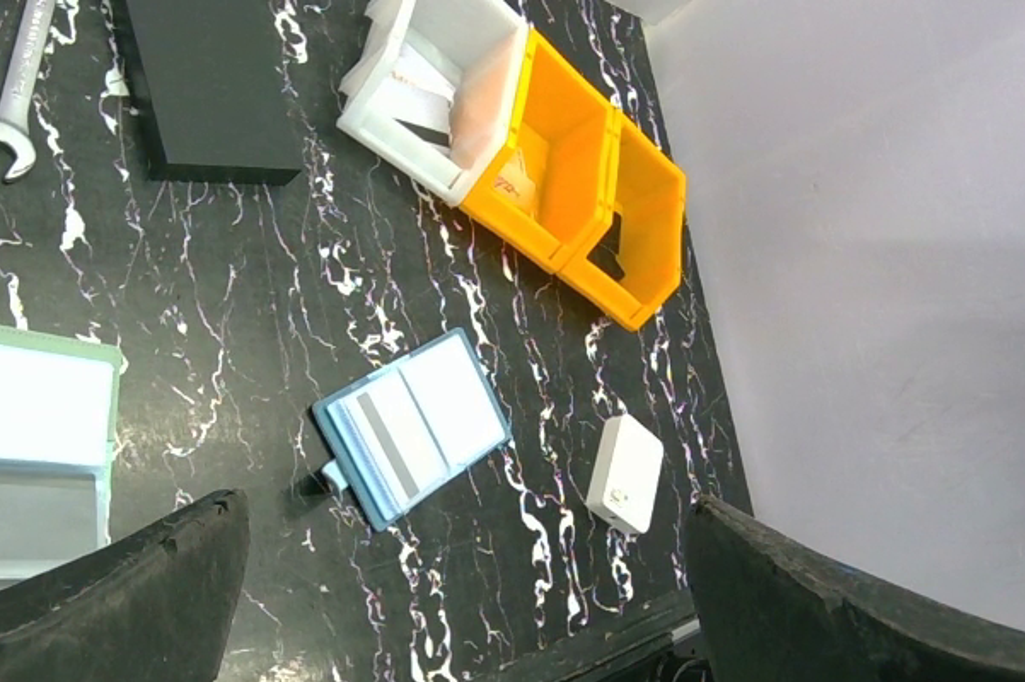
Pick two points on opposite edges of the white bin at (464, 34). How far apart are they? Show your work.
Actual size ≈ 13.0 cm
Edge pixels: (361, 61), (510, 115)
Size in the image = √((510 − 361)² + (115 − 61)²) = 158 px
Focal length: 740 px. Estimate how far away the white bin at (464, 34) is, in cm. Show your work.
Depth = focal length × actual size ÷ size in the image = 740 × 13.0 ÷ 158 = 60.9 cm
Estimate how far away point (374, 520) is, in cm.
53.7
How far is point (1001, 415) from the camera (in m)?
0.728
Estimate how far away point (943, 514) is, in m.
0.774
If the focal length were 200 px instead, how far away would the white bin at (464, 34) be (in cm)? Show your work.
Depth = focal length × actual size ÷ size in the image = 200 × 13.0 ÷ 158 = 16.5 cm
